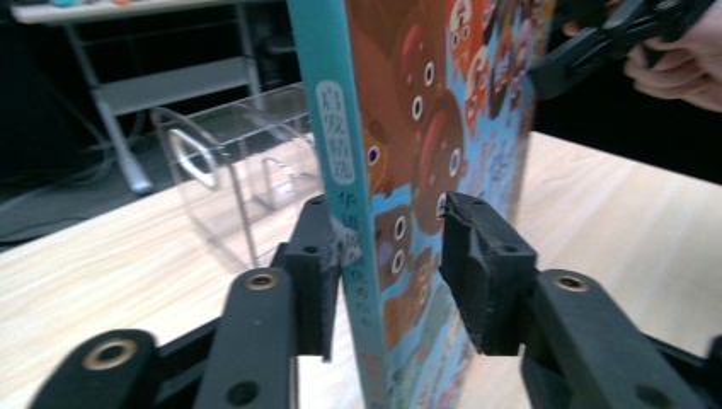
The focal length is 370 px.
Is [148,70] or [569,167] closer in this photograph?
[569,167]

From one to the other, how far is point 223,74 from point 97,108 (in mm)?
621

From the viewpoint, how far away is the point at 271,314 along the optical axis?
2.37 inches

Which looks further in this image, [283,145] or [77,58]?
[77,58]

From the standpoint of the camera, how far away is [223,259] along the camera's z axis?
0.37 meters

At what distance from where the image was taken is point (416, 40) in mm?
83

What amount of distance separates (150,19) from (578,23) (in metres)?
1.93

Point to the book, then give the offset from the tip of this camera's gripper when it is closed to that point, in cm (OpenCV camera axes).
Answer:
[409, 103], offset (0.2, -3.1, -2.8)

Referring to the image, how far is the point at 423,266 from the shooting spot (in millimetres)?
115

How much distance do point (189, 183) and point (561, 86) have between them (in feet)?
1.05

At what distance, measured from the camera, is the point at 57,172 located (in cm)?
167.6

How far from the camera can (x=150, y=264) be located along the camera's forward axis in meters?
0.37

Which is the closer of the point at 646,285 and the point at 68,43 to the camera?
the point at 646,285

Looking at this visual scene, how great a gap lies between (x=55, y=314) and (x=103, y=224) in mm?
131

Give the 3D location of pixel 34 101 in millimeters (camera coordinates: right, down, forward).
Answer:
(-1276, -404, 1435)

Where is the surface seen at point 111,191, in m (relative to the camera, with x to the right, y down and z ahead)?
(-1.120, -0.058, 1.648)

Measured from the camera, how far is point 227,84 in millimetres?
2038

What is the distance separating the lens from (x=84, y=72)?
1.55 metres
